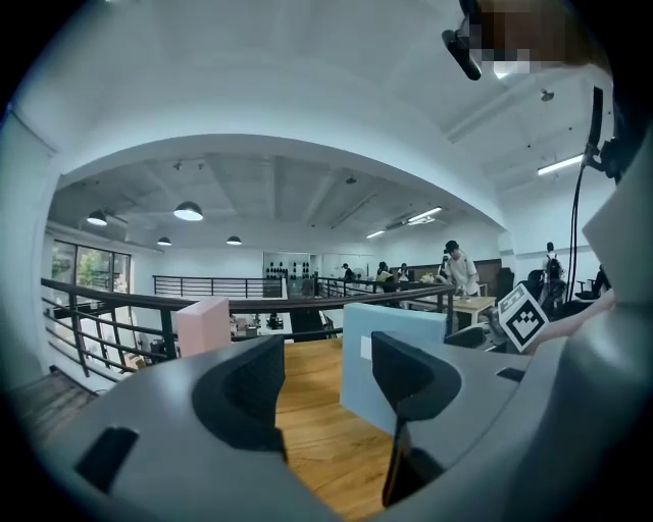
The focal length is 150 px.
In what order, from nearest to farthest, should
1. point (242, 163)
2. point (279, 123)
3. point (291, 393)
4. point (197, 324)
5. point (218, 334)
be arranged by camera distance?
1. point (197, 324)
2. point (218, 334)
3. point (291, 393)
4. point (279, 123)
5. point (242, 163)

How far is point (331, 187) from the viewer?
156.95 inches

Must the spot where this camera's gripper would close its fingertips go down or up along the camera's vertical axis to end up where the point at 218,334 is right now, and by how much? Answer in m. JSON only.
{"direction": "down", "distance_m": 0.142}

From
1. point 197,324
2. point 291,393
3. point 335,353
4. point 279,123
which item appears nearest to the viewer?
point 197,324

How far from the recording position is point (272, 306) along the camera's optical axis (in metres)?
0.884

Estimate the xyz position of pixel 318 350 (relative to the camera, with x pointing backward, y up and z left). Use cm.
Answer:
(-72.8, -46.9, 4.5)

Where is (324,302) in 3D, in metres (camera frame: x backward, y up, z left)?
(-0.992, -0.282, 0.017)

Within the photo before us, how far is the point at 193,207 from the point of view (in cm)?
200.5

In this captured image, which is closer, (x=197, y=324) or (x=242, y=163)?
(x=197, y=324)

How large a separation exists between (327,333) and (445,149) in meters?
2.971

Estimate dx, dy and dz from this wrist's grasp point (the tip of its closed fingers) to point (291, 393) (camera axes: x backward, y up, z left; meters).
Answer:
(-0.299, -0.390, 0.128)

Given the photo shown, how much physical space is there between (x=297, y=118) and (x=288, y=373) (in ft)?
5.438

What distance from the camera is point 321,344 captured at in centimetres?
80.0

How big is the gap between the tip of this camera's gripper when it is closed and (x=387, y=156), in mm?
1600

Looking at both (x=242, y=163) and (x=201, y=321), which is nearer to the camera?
(x=201, y=321)

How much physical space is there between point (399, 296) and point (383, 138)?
151.7 cm

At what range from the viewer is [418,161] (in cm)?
139.7

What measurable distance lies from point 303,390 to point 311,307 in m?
0.549

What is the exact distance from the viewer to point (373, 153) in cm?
117.0

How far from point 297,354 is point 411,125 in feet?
8.875

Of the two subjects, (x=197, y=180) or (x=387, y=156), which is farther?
(x=197, y=180)

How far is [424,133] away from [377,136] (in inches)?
44.62

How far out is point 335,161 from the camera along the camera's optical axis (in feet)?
3.937

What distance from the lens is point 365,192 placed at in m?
4.156

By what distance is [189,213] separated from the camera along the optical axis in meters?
2.000

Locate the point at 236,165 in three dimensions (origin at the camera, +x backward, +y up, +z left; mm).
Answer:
(-2859, 2115, 2051)

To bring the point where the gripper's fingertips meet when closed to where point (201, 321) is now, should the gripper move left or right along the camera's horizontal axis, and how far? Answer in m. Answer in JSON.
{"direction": "left", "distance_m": 0.253}
